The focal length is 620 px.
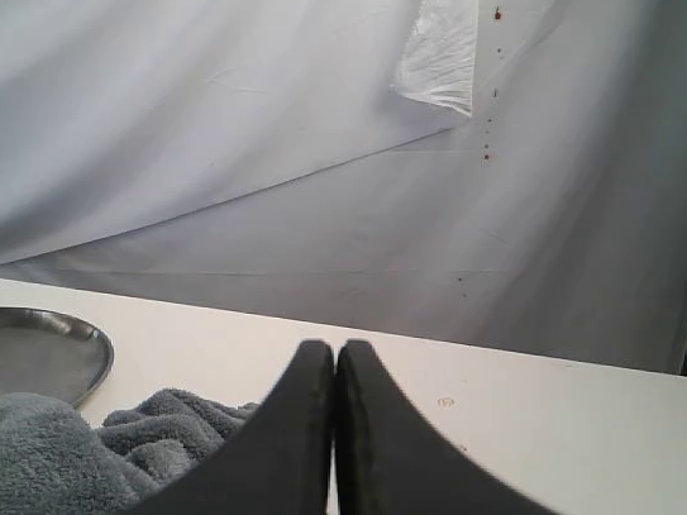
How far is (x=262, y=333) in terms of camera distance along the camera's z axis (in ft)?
2.300

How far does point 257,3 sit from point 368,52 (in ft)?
0.736

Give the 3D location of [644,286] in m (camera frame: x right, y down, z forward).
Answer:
(0.598, 0.057, 1.270)

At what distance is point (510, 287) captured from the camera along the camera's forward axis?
127.9 centimetres

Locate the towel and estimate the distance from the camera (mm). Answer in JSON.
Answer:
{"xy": [38, 472], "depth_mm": 297}

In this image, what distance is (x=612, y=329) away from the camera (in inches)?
51.06

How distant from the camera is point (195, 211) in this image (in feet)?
4.200

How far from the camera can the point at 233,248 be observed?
1.296m

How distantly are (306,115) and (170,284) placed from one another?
46.8 centimetres

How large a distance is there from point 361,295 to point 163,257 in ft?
1.398

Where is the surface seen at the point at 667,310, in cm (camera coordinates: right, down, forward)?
(64.7, 10.6, 127.9)

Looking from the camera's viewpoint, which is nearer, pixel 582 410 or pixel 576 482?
pixel 576 482

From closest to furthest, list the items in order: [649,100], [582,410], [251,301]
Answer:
[582,410], [649,100], [251,301]

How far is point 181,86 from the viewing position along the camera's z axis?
1.193m

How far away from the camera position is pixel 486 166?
1.226 metres

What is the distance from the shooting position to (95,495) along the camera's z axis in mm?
290

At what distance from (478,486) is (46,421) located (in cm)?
31.9

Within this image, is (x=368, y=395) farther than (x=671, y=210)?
No
